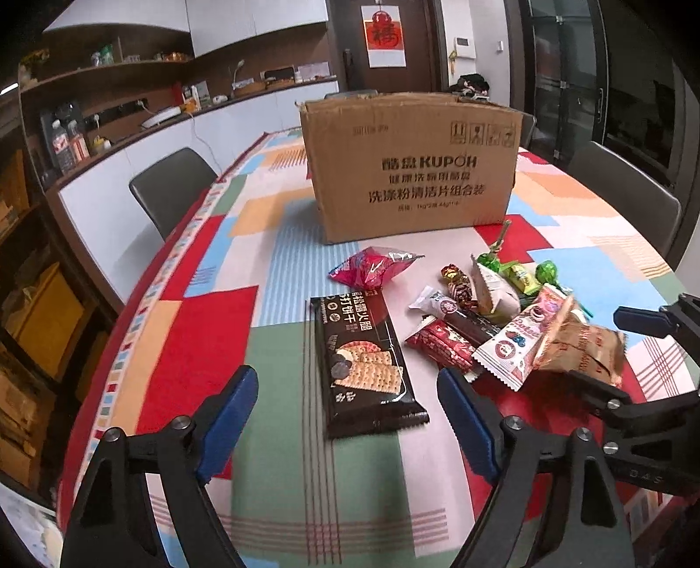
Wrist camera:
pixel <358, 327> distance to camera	196 millimeters
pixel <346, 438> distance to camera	153 millimeters
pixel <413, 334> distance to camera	189 millimeters
